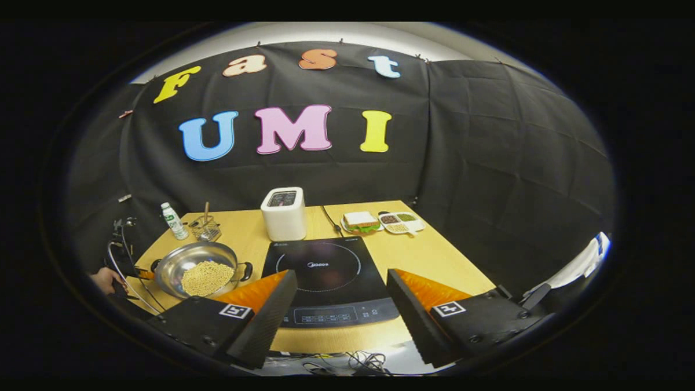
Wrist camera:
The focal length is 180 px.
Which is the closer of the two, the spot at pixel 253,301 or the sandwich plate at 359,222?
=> The spot at pixel 253,301
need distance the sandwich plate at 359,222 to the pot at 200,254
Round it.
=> About 0.54 m
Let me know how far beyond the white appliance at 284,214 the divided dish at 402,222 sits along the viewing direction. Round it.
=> About 0.17 m
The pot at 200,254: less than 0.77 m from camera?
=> Yes
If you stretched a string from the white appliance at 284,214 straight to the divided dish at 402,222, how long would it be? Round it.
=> About 0.43 m
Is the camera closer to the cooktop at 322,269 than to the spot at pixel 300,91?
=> Yes
